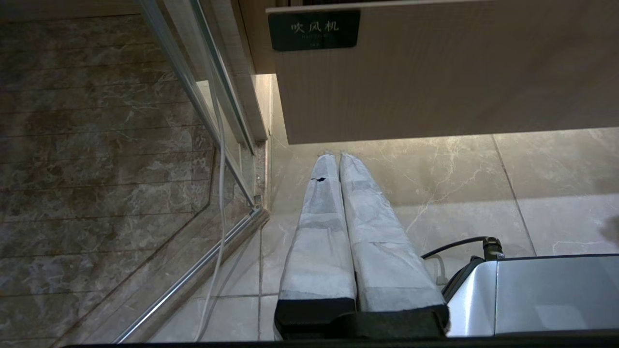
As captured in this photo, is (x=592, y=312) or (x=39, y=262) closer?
(x=592, y=312)

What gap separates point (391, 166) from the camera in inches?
27.14

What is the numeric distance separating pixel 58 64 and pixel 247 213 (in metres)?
0.676

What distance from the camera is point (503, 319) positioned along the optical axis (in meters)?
0.398

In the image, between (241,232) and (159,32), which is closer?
(159,32)

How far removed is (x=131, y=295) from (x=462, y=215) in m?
0.654

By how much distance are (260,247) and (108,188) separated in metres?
0.348

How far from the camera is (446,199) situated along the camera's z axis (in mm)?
647

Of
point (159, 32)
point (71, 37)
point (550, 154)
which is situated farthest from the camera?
point (71, 37)

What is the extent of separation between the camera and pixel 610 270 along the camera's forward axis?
418 mm

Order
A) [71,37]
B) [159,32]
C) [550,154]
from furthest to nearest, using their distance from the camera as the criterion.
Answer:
[71,37] > [550,154] > [159,32]

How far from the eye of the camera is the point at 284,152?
72.4 cm

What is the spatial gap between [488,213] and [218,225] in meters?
0.547

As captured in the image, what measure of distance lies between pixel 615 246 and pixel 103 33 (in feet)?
4.270

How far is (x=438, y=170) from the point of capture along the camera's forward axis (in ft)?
2.222

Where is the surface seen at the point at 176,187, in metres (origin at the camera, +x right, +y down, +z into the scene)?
(-0.280, 0.014, 0.660)

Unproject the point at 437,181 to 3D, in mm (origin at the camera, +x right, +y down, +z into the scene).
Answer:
(277, 0, 668)

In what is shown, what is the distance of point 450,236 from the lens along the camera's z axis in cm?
61.6

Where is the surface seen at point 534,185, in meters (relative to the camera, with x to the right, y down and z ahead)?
(0.480, 0.009, 0.654)

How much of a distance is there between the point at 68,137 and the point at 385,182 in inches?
28.51

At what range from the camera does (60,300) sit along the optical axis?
56.2cm

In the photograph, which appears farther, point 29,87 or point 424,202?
point 29,87

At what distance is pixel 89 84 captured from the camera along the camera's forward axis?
2.557ft
